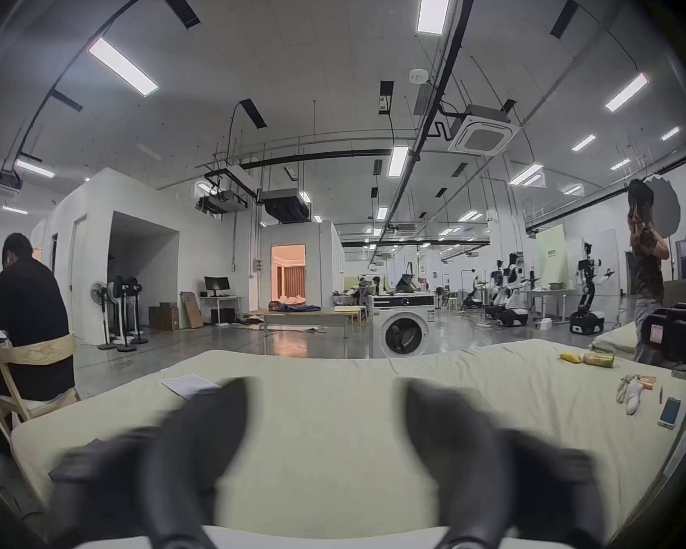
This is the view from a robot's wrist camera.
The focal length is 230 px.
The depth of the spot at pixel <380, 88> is 162 in.
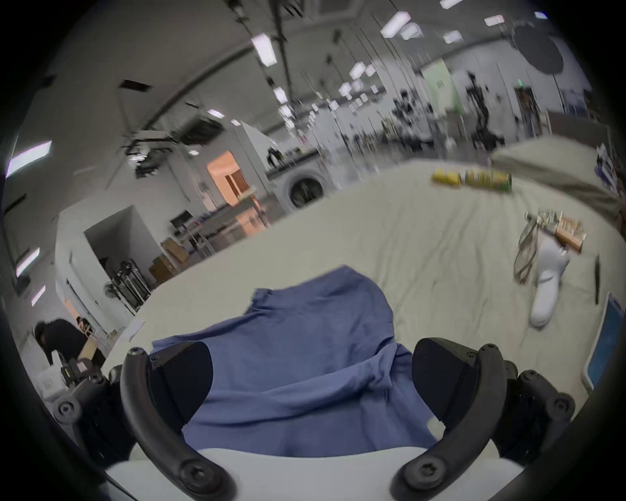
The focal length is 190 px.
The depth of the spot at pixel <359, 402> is 7 in.
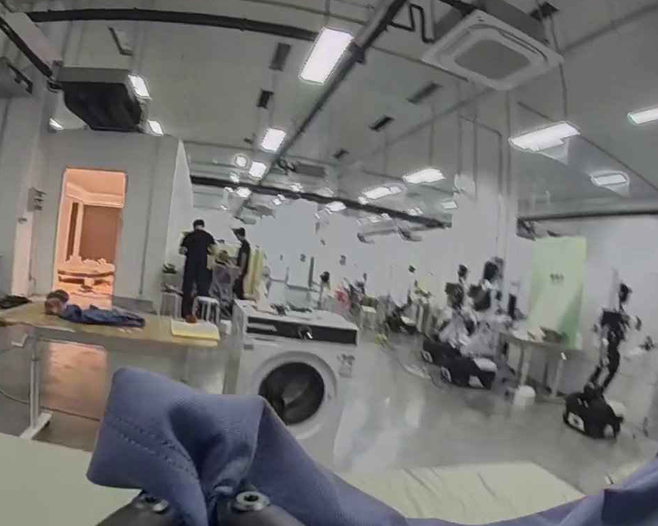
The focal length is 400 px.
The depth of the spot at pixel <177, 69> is 299 in.
